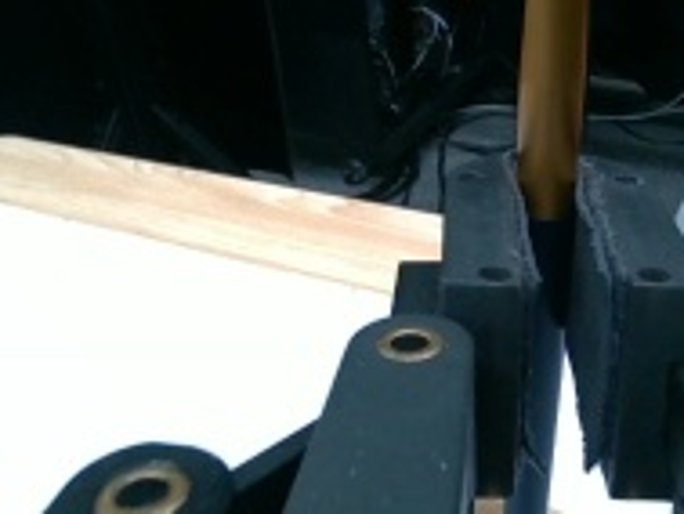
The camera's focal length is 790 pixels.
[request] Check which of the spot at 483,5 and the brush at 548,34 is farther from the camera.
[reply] spot at 483,5
